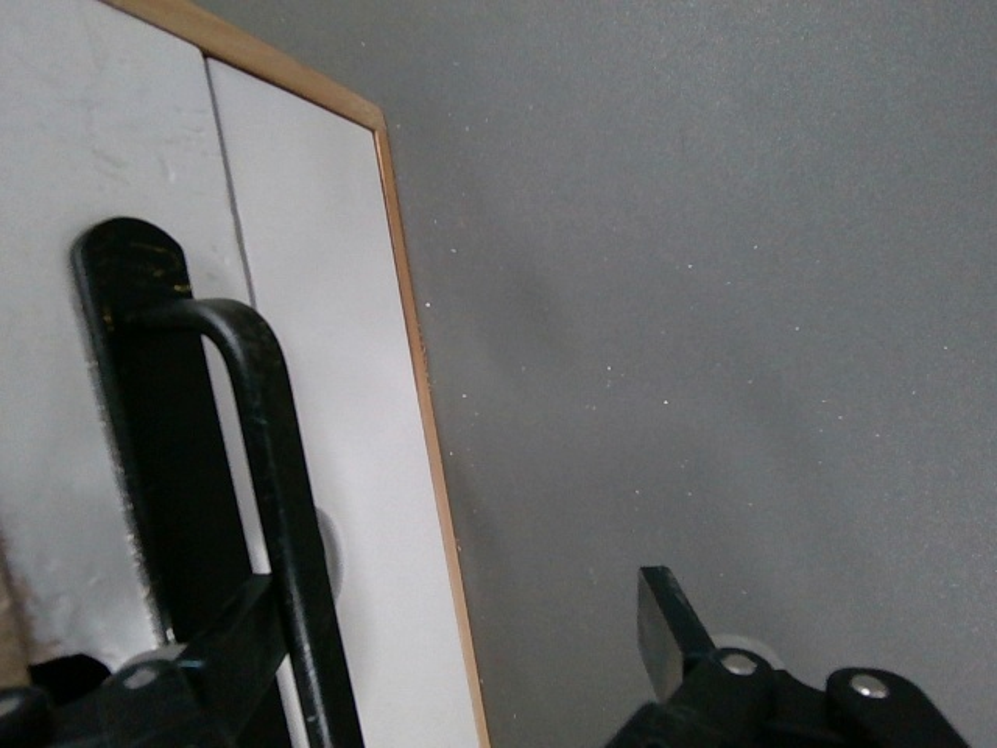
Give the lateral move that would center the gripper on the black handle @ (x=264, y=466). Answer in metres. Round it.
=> left 0.04
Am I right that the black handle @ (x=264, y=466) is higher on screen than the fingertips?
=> yes
